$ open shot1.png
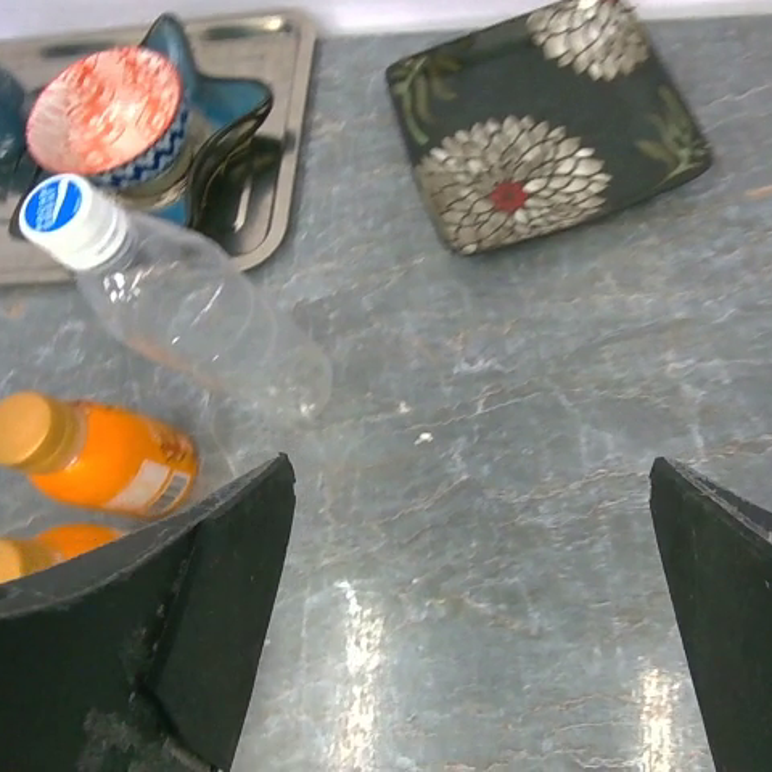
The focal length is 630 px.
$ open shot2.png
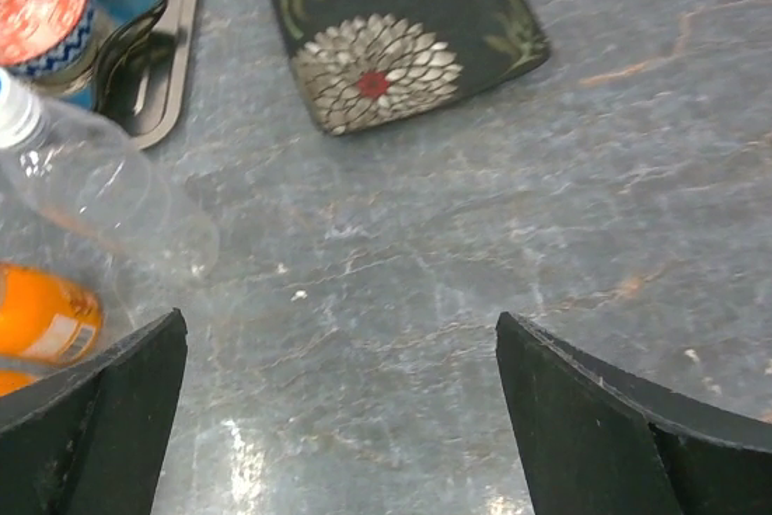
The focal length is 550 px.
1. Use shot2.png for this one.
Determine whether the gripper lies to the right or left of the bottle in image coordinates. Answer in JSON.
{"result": "right"}
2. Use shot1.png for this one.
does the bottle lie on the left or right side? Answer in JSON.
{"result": "left"}
